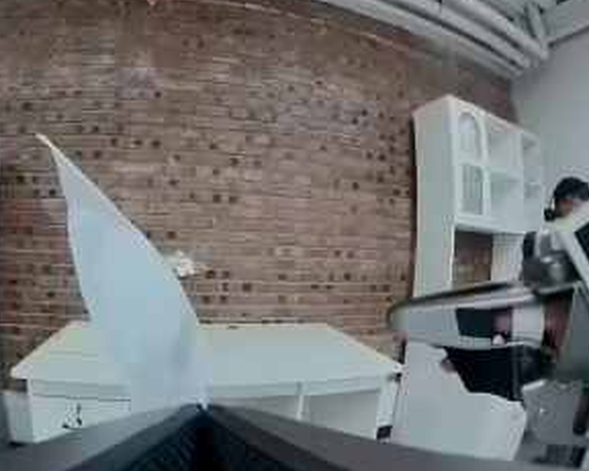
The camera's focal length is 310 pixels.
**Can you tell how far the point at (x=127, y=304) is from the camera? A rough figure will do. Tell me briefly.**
0.1 m.

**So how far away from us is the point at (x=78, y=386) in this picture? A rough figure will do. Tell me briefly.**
About 0.6 m.

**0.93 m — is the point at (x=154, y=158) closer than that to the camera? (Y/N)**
N

